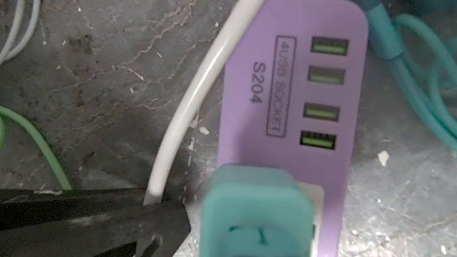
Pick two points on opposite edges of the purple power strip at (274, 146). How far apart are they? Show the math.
Real size ≈ 4.9 cm
Endpoints: (219, 139), (350, 157)
Apparent size = sqrt((350 - 219)^2 + (157 - 139)^2) = 132 px
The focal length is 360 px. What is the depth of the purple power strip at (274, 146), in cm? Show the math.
Depth = focal length * real size / apparent size = 360 * 4.9 / 132 = 13.4 cm
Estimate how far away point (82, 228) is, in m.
0.124
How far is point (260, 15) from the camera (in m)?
0.128
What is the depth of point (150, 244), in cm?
15.0
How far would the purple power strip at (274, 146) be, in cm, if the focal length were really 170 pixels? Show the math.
Depth = focal length * real size / apparent size = 170 * 4.9 / 132 = 6.3 cm
